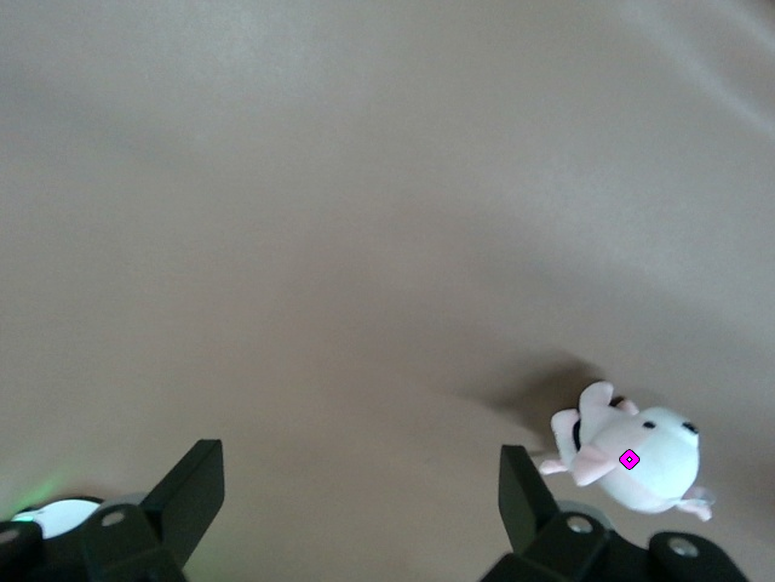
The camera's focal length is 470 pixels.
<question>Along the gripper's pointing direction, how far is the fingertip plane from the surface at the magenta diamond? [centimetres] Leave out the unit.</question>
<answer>28.8</answer>
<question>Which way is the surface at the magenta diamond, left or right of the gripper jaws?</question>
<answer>right</answer>
